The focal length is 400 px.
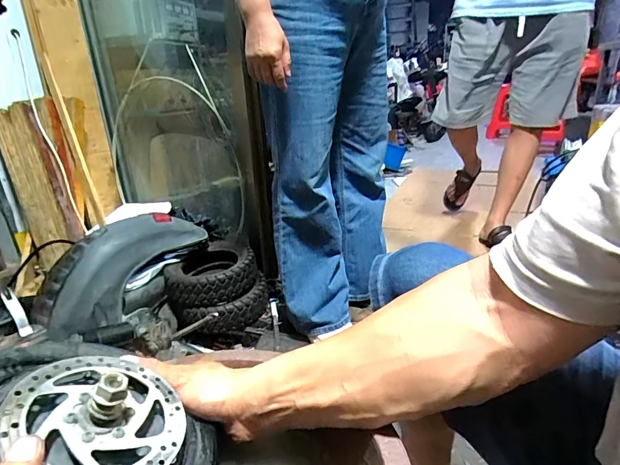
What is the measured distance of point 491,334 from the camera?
29.9 cm

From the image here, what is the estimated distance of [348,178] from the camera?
3.486ft

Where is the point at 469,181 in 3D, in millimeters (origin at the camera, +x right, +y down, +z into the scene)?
(758, -241, 1888)

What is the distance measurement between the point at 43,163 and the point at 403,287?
1.108 m

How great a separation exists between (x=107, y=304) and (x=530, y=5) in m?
1.454

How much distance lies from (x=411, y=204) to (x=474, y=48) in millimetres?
826

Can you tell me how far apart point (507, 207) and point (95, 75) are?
158.1 cm

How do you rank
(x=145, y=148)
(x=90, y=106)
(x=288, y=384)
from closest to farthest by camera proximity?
(x=288, y=384) < (x=90, y=106) < (x=145, y=148)

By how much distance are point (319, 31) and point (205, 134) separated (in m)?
1.034

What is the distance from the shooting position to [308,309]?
99.1 cm

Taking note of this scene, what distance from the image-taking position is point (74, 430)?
30.3 centimetres

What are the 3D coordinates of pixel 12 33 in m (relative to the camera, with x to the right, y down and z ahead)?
(-0.866, -0.579, 1.155)

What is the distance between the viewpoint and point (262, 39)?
0.723 meters

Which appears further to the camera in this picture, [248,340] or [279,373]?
[248,340]

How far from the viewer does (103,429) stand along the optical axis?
1.030ft

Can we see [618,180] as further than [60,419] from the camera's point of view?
No

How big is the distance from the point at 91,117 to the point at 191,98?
40.4cm

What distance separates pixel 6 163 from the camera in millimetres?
1119

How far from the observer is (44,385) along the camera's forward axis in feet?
1.073

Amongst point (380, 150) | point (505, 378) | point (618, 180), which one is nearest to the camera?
point (618, 180)

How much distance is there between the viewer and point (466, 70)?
1.374m

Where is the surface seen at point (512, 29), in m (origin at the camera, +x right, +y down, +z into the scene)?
(0.649, -0.653, 1.275)

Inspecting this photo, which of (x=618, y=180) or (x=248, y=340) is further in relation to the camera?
(x=248, y=340)
